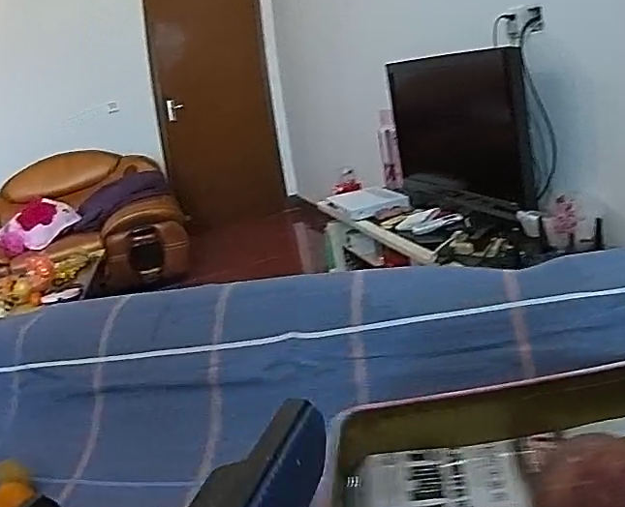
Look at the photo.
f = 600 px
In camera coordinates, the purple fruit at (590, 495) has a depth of 0.17 meters.
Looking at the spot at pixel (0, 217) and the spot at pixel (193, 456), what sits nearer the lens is the spot at pixel (193, 456).
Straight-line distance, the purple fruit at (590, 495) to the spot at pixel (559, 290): 0.15 meters.
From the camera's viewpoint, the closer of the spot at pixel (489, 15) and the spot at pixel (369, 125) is the spot at pixel (489, 15).
